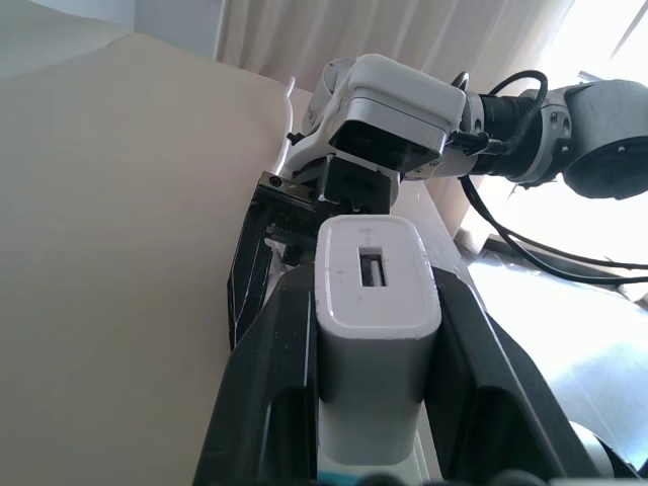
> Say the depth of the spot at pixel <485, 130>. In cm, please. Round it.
27 cm
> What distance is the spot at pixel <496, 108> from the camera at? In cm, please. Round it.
27 cm
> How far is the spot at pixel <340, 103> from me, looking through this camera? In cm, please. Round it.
17 cm
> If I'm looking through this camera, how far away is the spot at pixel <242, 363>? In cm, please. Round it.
6 cm
